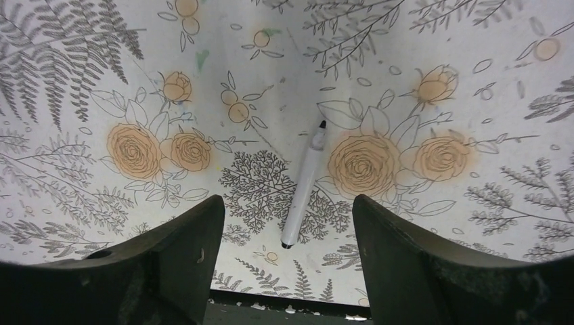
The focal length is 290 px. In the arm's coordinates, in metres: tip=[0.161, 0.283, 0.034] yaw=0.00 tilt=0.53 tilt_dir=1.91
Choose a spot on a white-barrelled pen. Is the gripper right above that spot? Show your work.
White-barrelled pen: pixel (307, 174)
Going straight down, the gripper lands at: (297, 180)
Gap right in the image ≈ 0.006 m
Gap up in the image ≈ 0.005 m
Image right, in the arm's axes = (cos(yaw), sin(yaw)) = (cos(0.00), sin(0.00)) = (1.000, 0.000)
Image up, in the arm's axes = (-sin(yaw), cos(yaw)) = (0.000, 1.000)
Move = gap right × image right + gap up × image up = 0.006 × (1.000, 0.000) + 0.005 × (0.000, 1.000) = (0.006, 0.005) m
Goal = tip + move = (0.161, 0.283) + (0.006, 0.005) = (0.167, 0.288) m
Length of the move = √(0.006² + 0.005²) = 0.008 m
Lined up (within 0.02 m)? 0.008 < 0.02, so yes
